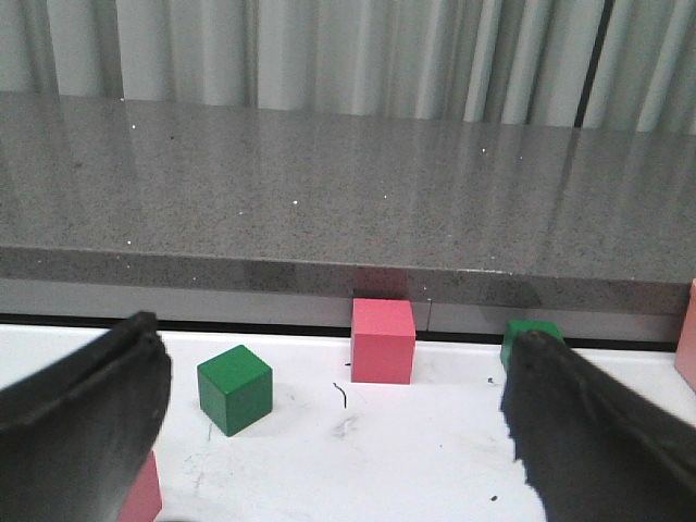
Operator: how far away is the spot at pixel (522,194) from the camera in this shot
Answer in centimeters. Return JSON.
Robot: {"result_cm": 76.2}
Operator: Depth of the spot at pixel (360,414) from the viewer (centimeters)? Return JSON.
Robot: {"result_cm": 49.4}
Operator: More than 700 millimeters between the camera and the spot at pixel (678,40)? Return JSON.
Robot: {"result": true}
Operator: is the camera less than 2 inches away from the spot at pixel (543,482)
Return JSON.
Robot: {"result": false}
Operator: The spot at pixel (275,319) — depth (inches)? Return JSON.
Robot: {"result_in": 23.3}
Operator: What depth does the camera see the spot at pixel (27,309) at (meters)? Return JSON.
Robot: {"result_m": 0.587}
